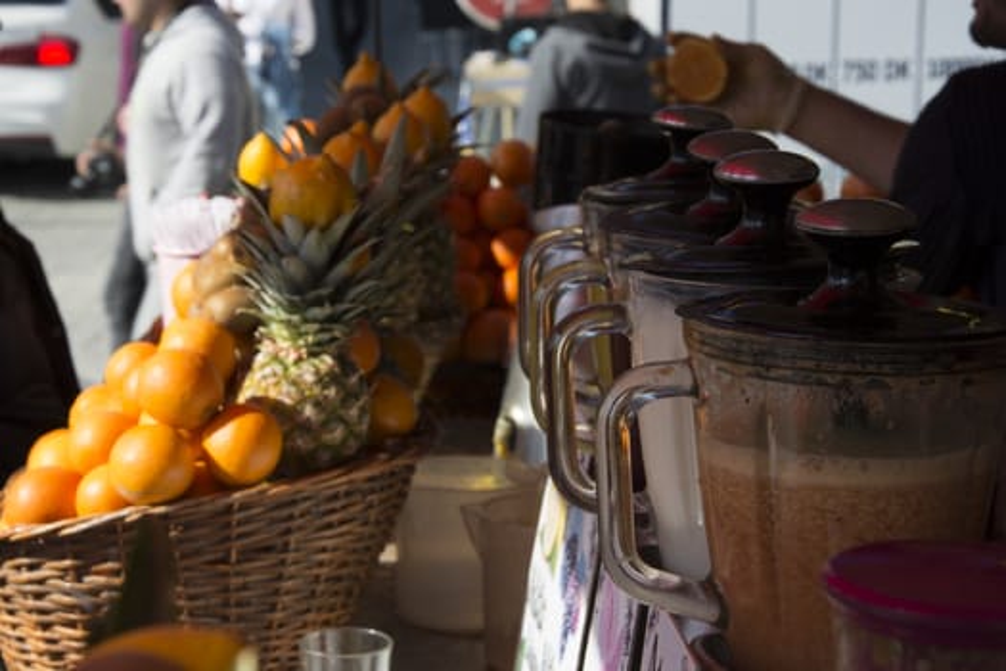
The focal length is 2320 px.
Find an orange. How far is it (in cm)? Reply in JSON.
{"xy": [152, 464], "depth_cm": 192.3}
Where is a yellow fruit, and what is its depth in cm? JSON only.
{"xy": [311, 192], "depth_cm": 210.0}
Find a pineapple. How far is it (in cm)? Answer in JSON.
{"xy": [330, 309], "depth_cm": 205.9}
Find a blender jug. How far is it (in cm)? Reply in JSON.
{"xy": [665, 338], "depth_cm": 138.8}
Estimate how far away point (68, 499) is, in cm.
197.5
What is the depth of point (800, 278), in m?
1.358
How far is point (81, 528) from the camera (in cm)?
188.7
